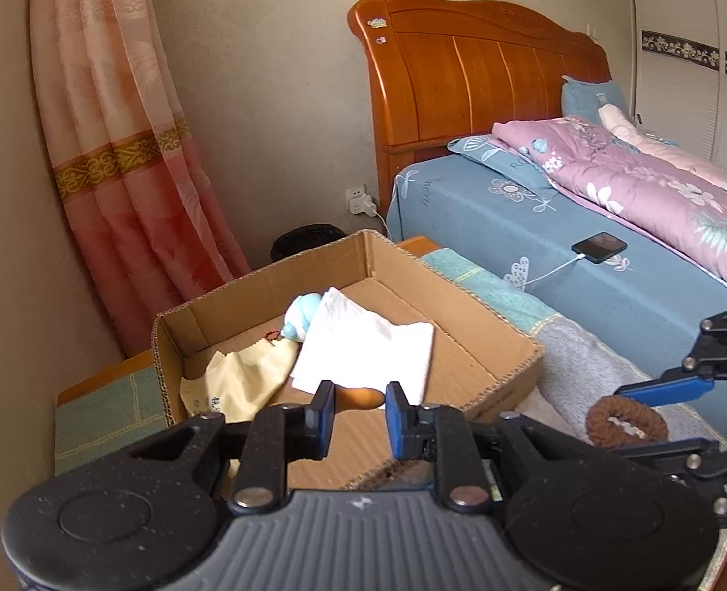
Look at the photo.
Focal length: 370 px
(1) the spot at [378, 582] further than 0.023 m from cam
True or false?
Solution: True.
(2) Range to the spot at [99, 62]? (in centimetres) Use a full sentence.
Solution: The depth of the spot at [99, 62] is 44.1 cm.
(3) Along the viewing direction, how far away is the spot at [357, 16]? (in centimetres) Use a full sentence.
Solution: Relative to the camera, the spot at [357, 16] sits at a depth of 91.9 cm.
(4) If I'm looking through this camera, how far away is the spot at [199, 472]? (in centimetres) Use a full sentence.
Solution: Seen from the camera, the spot at [199, 472] lies at a depth of 6.7 cm.
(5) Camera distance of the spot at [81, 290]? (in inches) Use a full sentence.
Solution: Measured from the camera, the spot at [81, 290] is 21.8 in away.
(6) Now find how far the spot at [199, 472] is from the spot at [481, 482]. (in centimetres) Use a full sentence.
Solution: Between the spot at [481, 482] and the spot at [199, 472], the distance is 5.9 cm.
